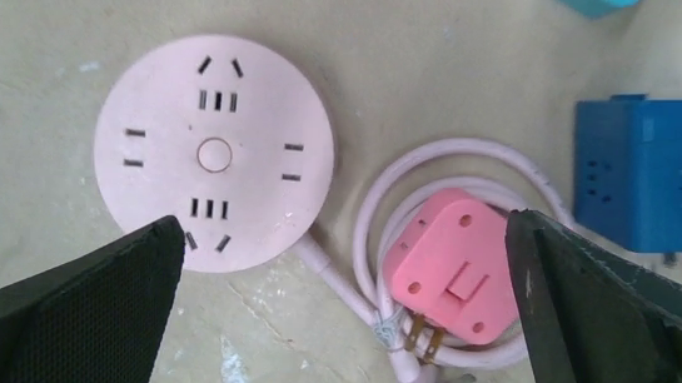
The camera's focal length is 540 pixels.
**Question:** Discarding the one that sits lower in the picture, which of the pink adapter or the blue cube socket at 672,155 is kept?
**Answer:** the blue cube socket

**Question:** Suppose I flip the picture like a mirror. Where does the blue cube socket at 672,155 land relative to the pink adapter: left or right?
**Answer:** left

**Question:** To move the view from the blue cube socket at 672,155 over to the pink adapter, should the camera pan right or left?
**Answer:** left

